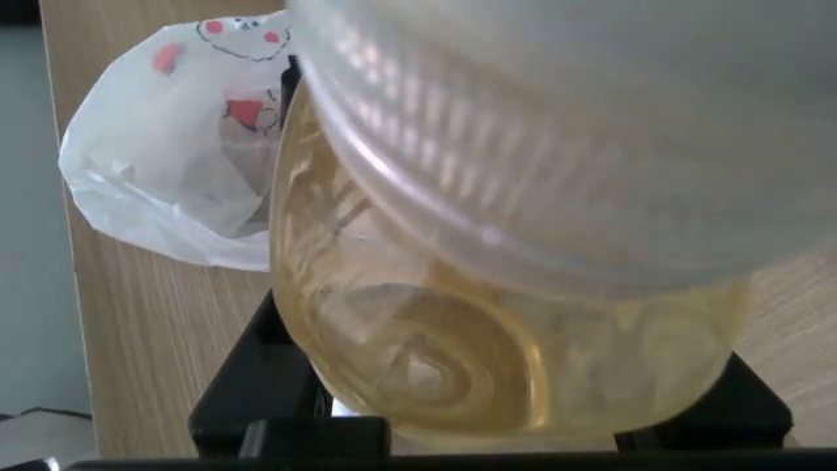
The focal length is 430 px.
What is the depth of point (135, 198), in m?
0.28
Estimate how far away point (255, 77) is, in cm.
36.7
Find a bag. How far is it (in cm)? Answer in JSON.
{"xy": [170, 145], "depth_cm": 36.2}
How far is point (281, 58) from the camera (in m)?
0.36
